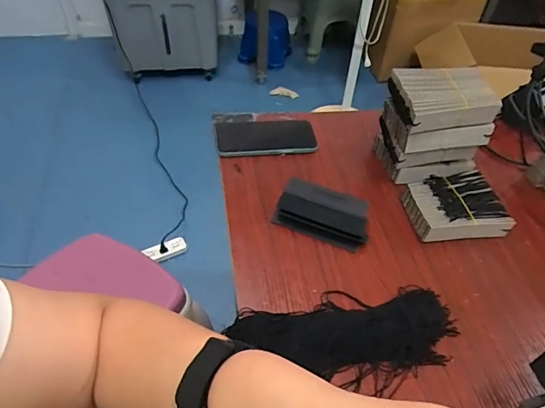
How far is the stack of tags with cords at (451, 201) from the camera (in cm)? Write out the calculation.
Opposite edges: (408, 218), (502, 203)
Actual size parallel to the image plane ≈ 14.0 cm
Size in pixels = √((502 - 408)² + (218 - 203)²) = 95 px
Focal length ≈ 420 px
Distance = focal length × actual size / size in pixels = 420 × 14.0 / 95 = 61.9 cm
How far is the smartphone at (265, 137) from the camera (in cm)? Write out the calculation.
Opposite edges: (215, 140), (315, 135)
Actual size parallel to the image plane ≈ 16.2 cm
Size in pixels = √((315 - 215)² + (140 - 135)²) = 100 px
Distance = focal length × actual size / size in pixels = 420 × 16.2 / 100 = 68.0 cm
